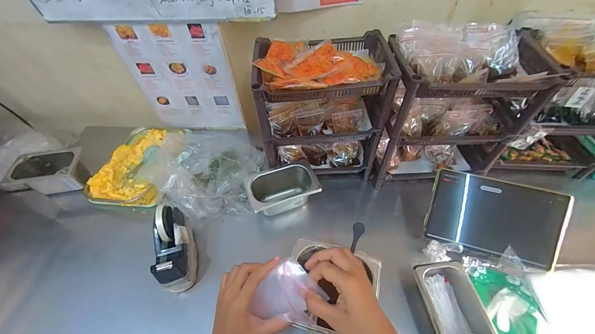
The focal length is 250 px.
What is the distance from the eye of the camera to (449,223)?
1.913 feet

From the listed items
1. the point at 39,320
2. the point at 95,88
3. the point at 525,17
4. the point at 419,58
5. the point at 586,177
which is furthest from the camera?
the point at 95,88

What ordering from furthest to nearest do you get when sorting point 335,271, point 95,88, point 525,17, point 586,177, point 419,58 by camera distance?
point 95,88 > point 586,177 > point 525,17 > point 419,58 > point 335,271

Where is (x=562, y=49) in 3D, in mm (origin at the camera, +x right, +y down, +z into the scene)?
(593, -264, 569)

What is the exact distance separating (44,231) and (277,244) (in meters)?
0.650

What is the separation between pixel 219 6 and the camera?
581mm

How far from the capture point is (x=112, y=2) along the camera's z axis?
1.890 feet

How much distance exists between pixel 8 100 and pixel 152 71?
25.75 inches

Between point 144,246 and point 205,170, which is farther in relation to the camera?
point 205,170

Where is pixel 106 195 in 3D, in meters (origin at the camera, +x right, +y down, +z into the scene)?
(-0.543, 0.080, 0.722)

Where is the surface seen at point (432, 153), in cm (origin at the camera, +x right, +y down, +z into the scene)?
(40.2, -4.1, 75.7)

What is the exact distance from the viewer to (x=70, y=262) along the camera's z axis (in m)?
0.635

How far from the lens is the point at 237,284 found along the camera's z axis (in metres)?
0.358

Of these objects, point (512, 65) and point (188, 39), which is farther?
point (188, 39)

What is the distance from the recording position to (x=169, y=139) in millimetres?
648

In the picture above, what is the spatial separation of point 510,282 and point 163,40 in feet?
3.343

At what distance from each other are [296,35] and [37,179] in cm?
84.5

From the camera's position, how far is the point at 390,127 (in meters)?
0.584

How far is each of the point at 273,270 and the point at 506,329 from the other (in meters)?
0.488

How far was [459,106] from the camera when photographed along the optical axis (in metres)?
0.584

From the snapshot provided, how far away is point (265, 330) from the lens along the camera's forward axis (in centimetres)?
34.0

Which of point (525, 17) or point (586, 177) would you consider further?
point (586, 177)

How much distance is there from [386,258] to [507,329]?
246 millimetres
